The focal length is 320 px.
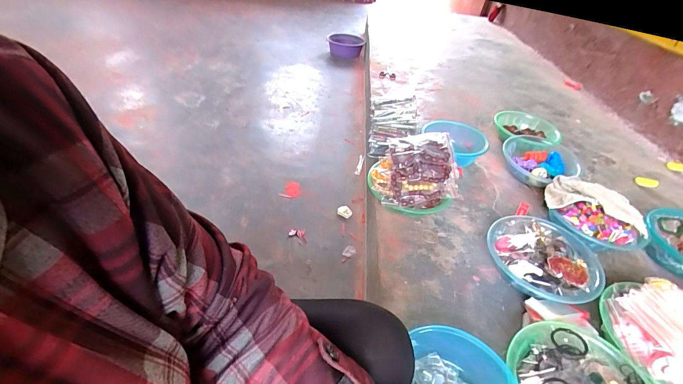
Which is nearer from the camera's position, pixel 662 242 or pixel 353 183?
pixel 662 242

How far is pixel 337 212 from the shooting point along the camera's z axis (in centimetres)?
111.7

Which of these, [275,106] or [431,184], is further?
[275,106]

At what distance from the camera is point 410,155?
31.10 inches

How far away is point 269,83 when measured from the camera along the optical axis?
2072mm

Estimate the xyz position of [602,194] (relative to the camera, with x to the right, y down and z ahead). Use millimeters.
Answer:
(667, 5, 805)

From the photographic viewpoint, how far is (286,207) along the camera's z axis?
3.724ft

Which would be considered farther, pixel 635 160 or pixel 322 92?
pixel 322 92

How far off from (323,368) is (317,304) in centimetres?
11.2

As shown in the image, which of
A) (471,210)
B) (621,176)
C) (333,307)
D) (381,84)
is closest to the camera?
(333,307)

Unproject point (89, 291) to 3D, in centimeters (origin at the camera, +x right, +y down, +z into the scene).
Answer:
(-13.6, 5.3, 17.0)

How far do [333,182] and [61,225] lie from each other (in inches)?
42.71

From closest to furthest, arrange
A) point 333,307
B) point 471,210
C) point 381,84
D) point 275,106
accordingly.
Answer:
point 333,307 → point 471,210 → point 381,84 → point 275,106

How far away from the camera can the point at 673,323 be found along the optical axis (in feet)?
1.793

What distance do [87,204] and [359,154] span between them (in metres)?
1.258

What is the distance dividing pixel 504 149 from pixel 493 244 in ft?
1.462

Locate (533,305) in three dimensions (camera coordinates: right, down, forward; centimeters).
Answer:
(40.0, 23.7, 66.0)

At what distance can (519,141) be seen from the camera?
3.522 feet

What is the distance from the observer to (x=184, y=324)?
0.870ft

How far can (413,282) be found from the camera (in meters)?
0.718

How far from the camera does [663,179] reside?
1.129 m

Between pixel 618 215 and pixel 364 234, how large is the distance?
0.660 m

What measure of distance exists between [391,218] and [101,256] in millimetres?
747
